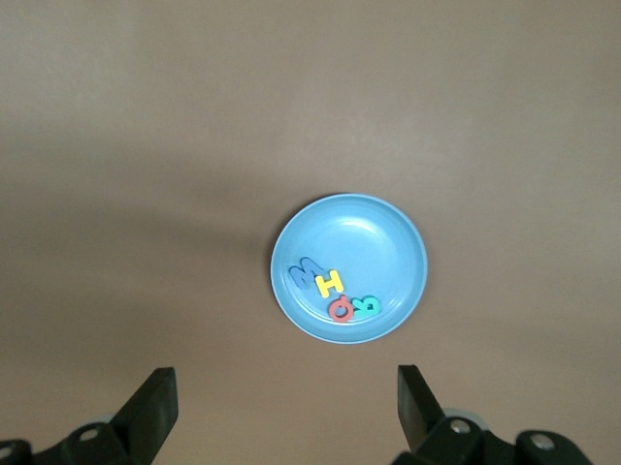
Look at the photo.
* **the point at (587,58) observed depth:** 45 cm
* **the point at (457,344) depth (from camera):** 52 cm
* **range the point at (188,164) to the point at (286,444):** 42 cm
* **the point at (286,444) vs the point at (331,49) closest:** the point at (331,49)
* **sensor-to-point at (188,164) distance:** 46 cm
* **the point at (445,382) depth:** 53 cm
